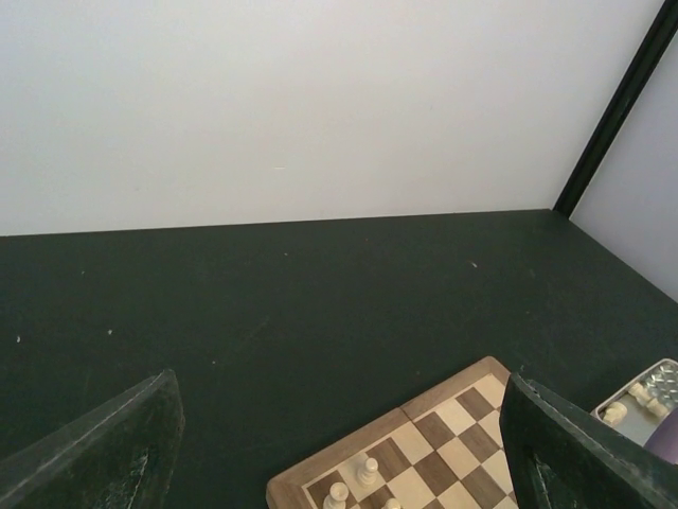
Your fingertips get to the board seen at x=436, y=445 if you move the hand 8.4cm right, 24.8cm down and 19.6cm forward.
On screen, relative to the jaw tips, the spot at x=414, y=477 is lower.
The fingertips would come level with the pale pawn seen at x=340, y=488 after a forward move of 13.1cm.
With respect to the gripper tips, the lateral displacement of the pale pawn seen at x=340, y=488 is 0.3cm left.
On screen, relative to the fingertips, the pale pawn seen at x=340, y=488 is lower.
